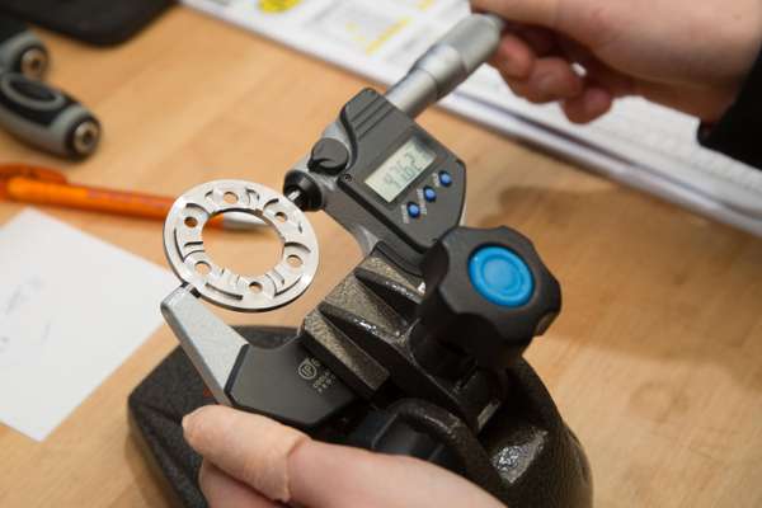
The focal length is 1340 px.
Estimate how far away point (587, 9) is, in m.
0.50
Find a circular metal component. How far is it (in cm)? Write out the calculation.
Location: (226, 278)
Edges: (167, 217), (314, 274)
Size in pixels = sqrt((314 - 167)^2 + (274 - 217)^2) = 158 px
Physical size ≈ 4.6 cm
Depth = focal length * physical size / size in pixels = 1340 * 4.6 / 158 = 39.0 cm
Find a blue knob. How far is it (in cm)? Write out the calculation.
Location: (501, 277)
Edges: (473, 255), (530, 299)
Size in pixels = sqrt((530 - 473)^2 + (299 - 255)^2) = 72 px
Physical size ≈ 1.9 cm
Depth = focal length * physical size / size in pixels = 1340 * 1.9 / 72 = 35.4 cm
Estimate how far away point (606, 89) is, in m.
0.55
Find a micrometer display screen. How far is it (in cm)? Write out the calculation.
Location: (400, 169)
Edges: (376, 192), (426, 146)
Size in pixels = sqrt((426 - 376)^2 + (192 - 146)^2) = 68 px
Physical size ≈ 2.1 cm
Depth = focal length * physical size / size in pixels = 1340 * 2.1 / 68 = 41.4 cm
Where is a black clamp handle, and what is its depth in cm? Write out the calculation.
Location: (488, 294)
Edges: (436, 244), (532, 338)
Size in pixels = sqrt((532 - 436)^2 + (338 - 244)^2) = 134 px
Physical size ≈ 3.5 cm
Depth = focal length * physical size / size in pixels = 1340 * 3.5 / 134 = 35.0 cm
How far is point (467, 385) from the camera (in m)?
0.38
